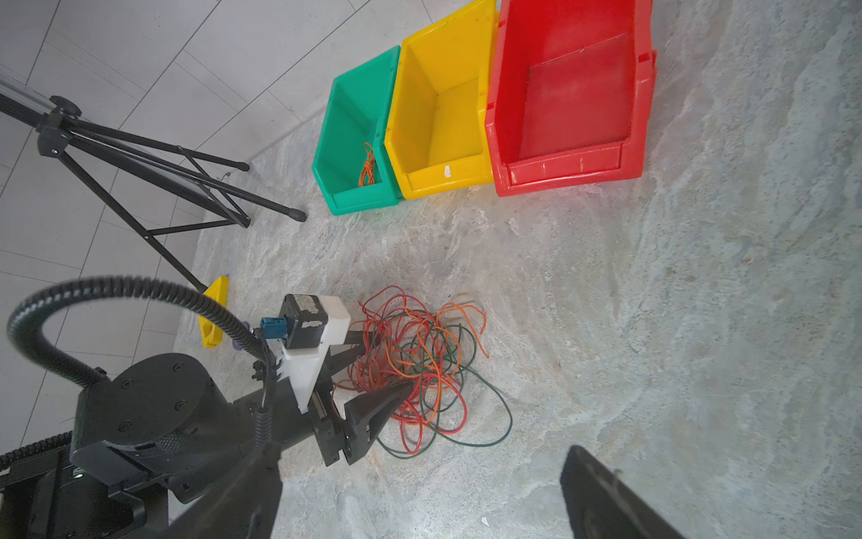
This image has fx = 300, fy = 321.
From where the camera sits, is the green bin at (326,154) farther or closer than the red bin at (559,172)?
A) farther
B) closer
A)
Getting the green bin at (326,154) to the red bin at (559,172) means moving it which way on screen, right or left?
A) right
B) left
A)
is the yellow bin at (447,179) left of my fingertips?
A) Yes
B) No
B)
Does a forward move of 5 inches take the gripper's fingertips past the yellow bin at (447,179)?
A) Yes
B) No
B)
